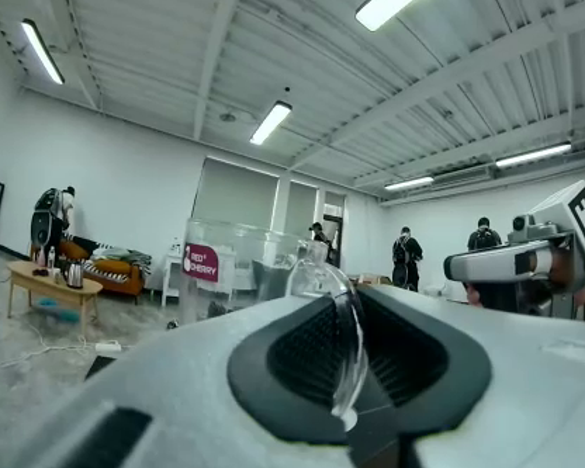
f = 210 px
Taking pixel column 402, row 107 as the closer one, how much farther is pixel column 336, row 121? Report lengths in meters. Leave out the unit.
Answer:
0.86
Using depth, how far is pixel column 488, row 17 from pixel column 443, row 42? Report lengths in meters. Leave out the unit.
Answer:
0.45
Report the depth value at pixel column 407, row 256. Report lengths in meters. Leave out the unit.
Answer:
3.66
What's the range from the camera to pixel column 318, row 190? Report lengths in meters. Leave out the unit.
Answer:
5.04
